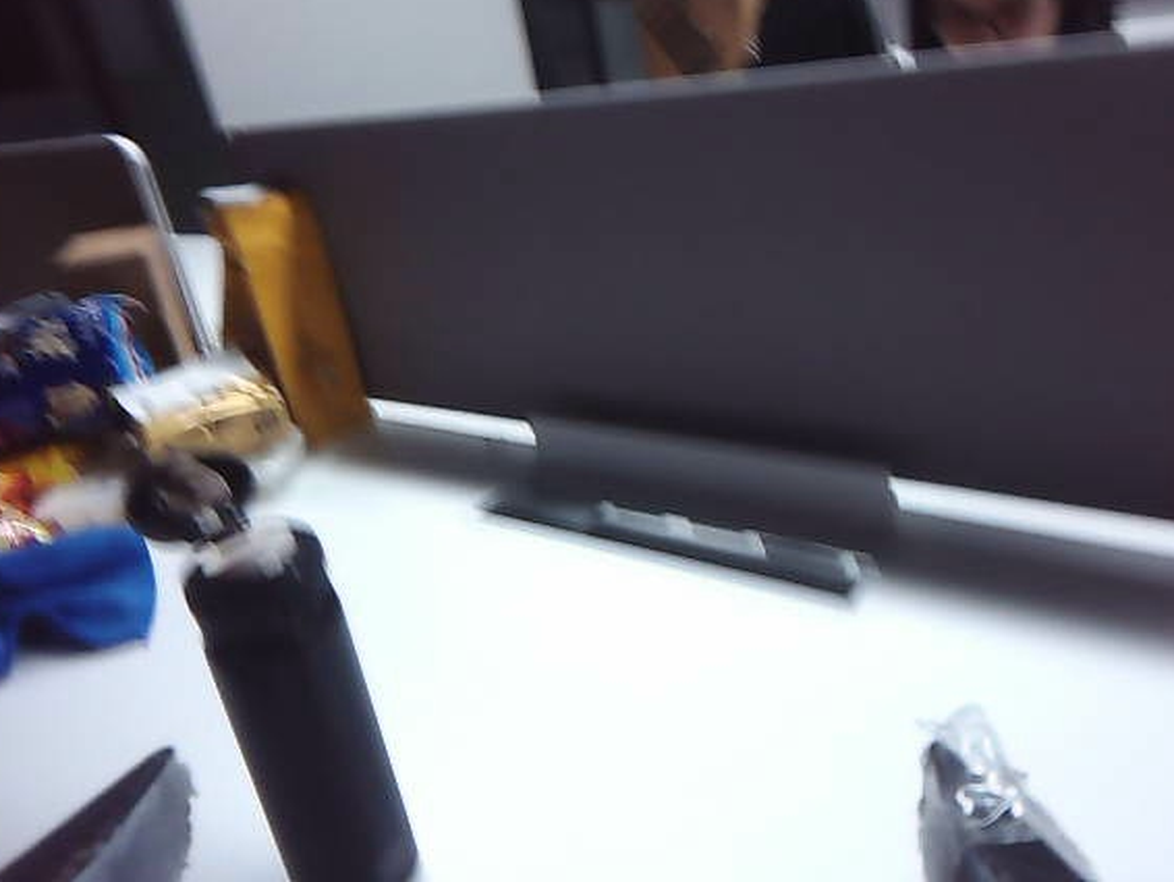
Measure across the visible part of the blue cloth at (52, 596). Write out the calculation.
True size ≈ 9.2 cm
Edges: (40, 543), (64, 644)
Apparent size = √((64 - 40)² + (644 - 543)²) = 104 px
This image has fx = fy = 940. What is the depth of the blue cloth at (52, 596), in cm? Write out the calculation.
Distance from the camera = focal length × true size / apparent size = 940 × 9.2 / 104 = 83.2 cm
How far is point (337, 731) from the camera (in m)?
0.449
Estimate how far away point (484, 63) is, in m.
4.162
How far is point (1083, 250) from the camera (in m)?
0.607
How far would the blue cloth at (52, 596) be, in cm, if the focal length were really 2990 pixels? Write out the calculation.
Distance from the camera = focal length × true size / apparent size = 2990 × 9.2 / 104 = 264.5 cm
